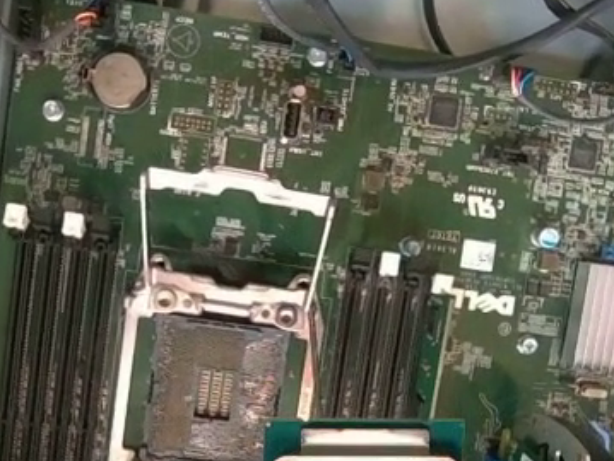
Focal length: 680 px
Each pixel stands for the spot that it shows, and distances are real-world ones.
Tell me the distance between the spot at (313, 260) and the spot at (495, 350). approximately 8.4 centimetres
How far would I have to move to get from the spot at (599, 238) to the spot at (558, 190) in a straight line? approximately 2.6 centimetres
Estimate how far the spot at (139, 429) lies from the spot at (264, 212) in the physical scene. approximately 10.0 centimetres
